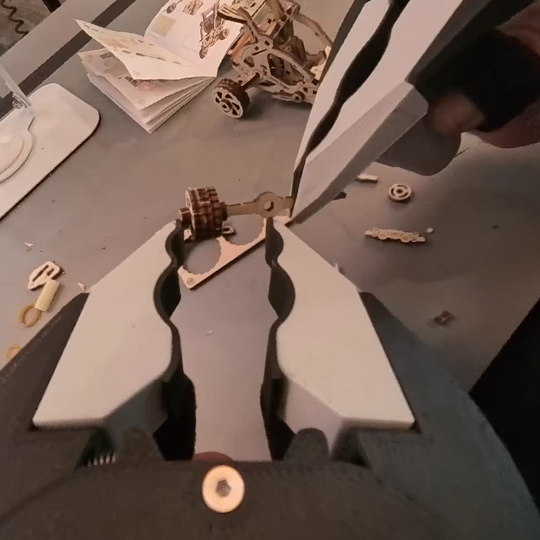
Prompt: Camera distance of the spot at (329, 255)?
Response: 8.7 in.

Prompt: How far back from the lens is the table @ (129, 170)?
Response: 11.7 in.

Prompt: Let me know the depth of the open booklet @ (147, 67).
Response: 11.4 in.

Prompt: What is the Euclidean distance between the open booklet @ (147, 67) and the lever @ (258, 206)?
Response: 9.6 in.

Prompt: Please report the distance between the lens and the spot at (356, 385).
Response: 2.8 in.

